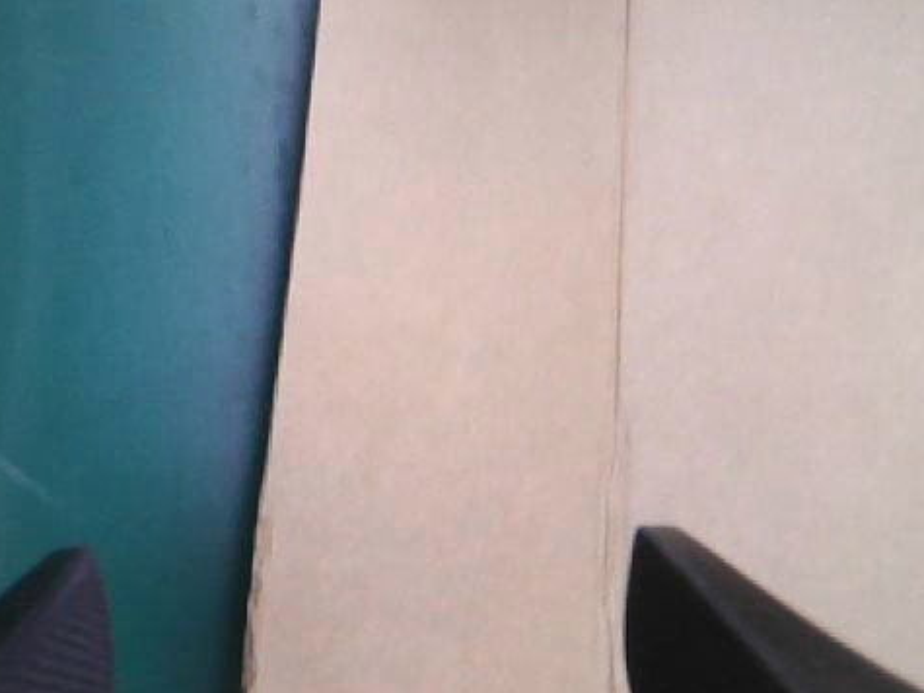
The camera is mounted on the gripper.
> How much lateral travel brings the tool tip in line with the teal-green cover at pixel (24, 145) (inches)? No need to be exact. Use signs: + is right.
-3
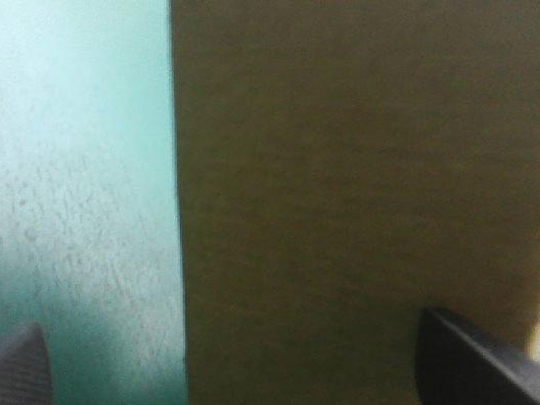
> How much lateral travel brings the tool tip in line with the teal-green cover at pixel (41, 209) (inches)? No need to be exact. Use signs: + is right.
-5
